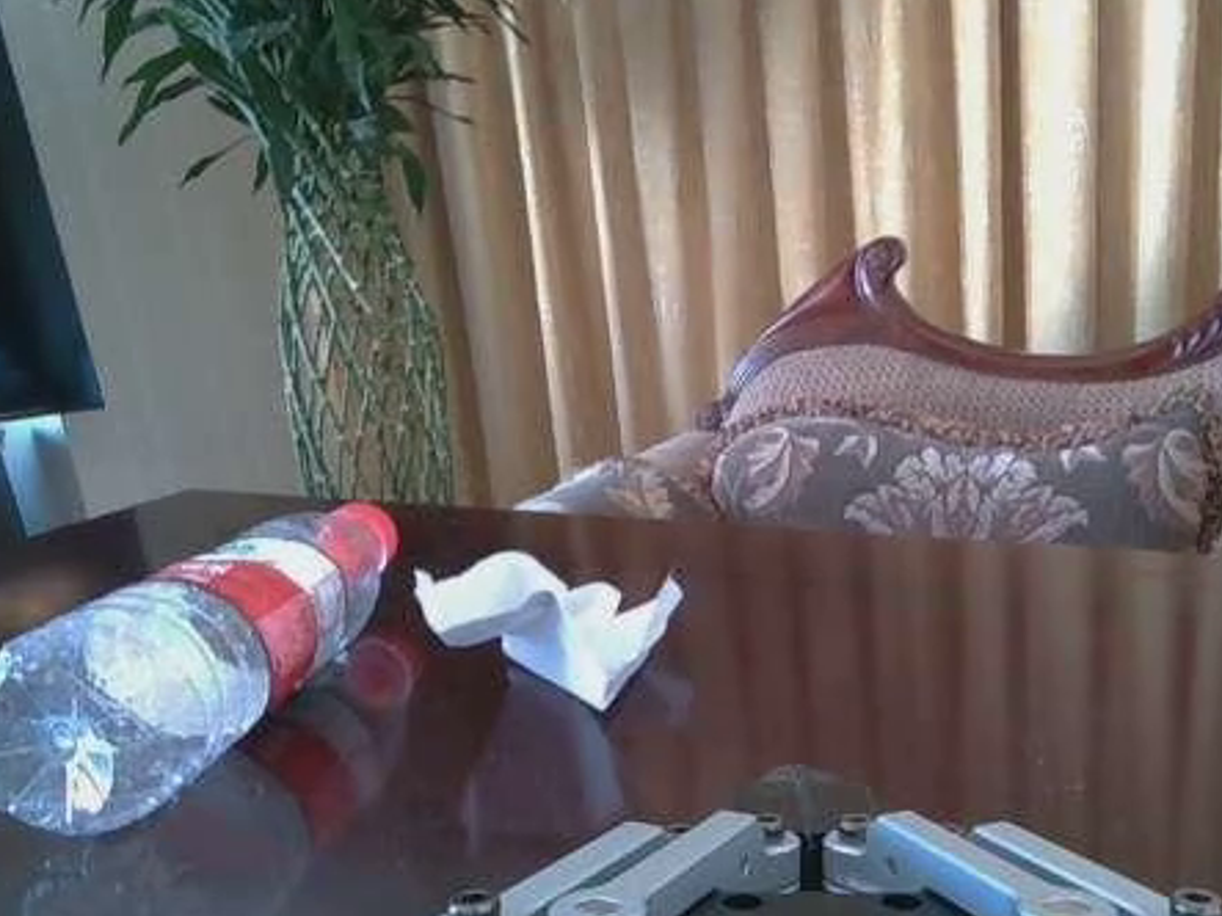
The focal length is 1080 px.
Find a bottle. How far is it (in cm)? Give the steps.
Pixel: (164, 666)
Edge pixels: (146, 580), (230, 748)
Size in pixels = sqrt((230 - 146)**2 + (748 - 580)**2) = 188 px
Physical size ~ 5.9 cm
Depth = focal length * physical size / size in pixels = 1080 * 5.9 / 188 = 33.9 cm
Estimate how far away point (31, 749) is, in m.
0.300
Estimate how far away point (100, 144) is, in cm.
237.0
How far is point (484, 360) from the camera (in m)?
2.733
